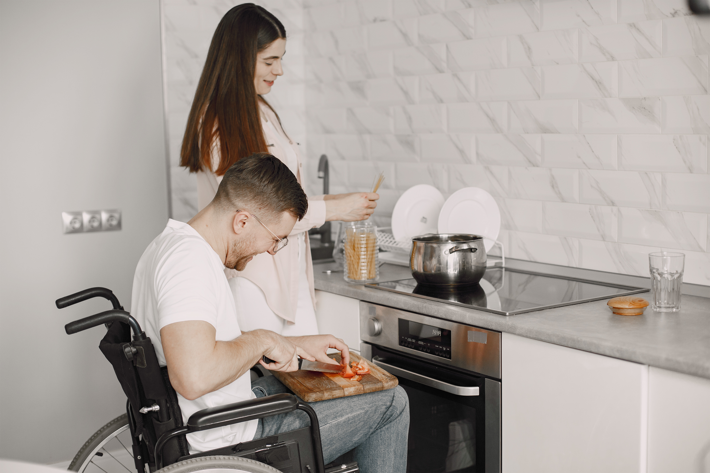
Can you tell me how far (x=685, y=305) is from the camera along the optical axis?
1863 millimetres

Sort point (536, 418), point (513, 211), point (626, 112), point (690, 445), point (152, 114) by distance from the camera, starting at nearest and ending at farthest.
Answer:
1. point (690, 445)
2. point (536, 418)
3. point (626, 112)
4. point (513, 211)
5. point (152, 114)

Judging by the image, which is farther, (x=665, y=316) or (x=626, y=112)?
(x=626, y=112)

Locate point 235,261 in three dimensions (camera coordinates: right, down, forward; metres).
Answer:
(-0.29, 0.06, 1.67)

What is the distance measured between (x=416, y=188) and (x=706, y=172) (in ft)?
3.56

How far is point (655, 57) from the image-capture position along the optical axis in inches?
78.5

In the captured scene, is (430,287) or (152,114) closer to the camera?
(430,287)

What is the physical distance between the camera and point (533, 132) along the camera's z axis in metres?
2.36

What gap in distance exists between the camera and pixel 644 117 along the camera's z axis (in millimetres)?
2041

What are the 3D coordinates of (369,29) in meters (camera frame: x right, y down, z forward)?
(0.06, -0.92, 3.03)

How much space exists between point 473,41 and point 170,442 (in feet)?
5.88

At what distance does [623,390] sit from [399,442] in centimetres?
61

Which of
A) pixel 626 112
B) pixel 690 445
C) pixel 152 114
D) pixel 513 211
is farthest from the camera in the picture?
pixel 152 114

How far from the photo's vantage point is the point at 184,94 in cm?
305

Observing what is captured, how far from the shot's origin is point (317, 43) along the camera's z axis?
11.0ft

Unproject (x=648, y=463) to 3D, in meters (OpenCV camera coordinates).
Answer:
(0.66, 0.51, 1.52)

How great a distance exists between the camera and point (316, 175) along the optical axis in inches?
137

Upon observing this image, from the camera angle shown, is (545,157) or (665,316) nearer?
(665,316)

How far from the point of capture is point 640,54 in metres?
2.03

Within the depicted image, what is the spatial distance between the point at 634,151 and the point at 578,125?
215mm

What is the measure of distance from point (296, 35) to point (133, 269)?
55.6 inches

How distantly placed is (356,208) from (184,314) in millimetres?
966

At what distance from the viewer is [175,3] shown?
2998 mm
